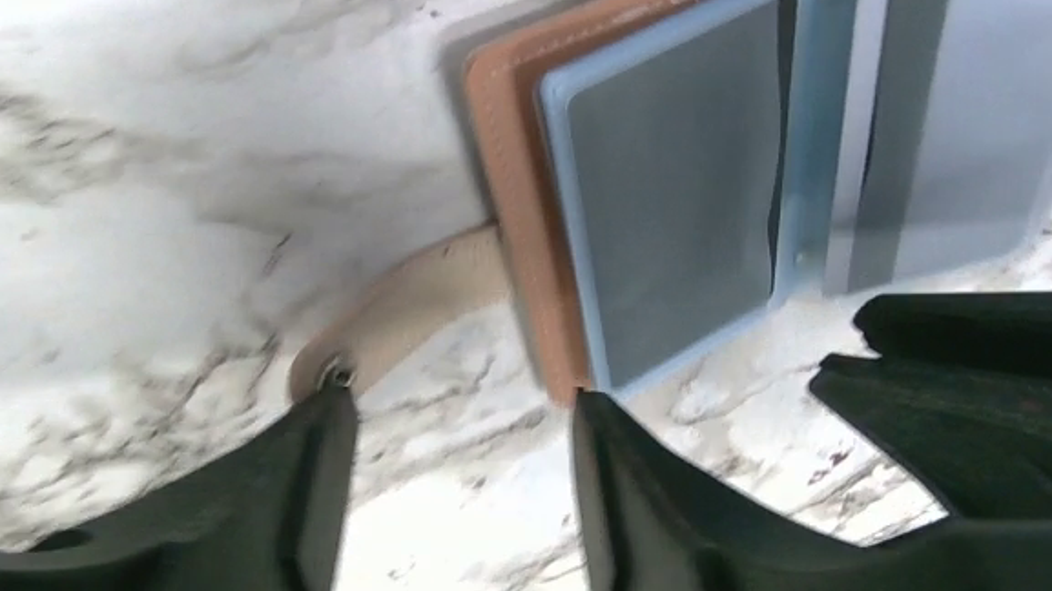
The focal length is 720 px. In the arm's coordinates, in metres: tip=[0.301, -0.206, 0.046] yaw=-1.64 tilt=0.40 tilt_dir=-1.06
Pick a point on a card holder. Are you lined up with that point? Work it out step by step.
Card holder: pixel (843, 124)
Going straight down, the gripper lands at: (430, 335)
Gap right in the image ≈ 0.092 m
Gap up in the image ≈ 0.043 m
Image right, in the arm's axes = (cos(yaw), sin(yaw)) = (cos(-1.64), sin(-1.64)) = (-0.069, -0.998)
Image up, in the arm's axes = (-sin(yaw), cos(yaw)) = (0.998, -0.069)
Move = gap right × image right + gap up × image up = 0.092 × (-0.069, -0.998) + 0.043 × (0.998, -0.069) = (0.037, -0.095) m
New position = tip + move = (0.301, -0.206) + (0.037, -0.095) = (0.338, -0.301) m
Length of the move = √(0.037² + (-0.095)²) = 0.102 m
Lined up (within 0.02 m)? 0.102 ≥ 0.02, so no
